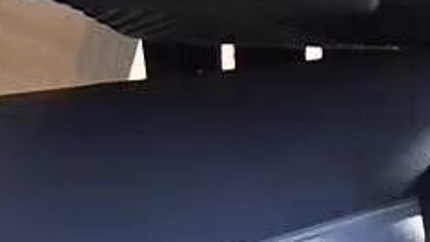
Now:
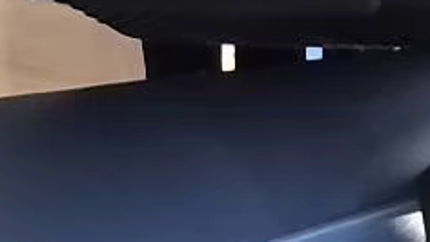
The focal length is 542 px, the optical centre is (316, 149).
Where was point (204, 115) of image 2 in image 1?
on the gripper
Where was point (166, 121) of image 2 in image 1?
on the gripper
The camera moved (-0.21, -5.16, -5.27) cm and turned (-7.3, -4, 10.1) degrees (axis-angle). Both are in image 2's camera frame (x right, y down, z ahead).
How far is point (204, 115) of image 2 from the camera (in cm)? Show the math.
Same point in image 1: it moves with the camera, so can't triangulate
Depth by eye ≈ 8.7 cm
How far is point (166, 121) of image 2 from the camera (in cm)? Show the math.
Same point in image 1: it moves with the camera, so can't triangulate
Depth by eye ≈ 8.7 cm
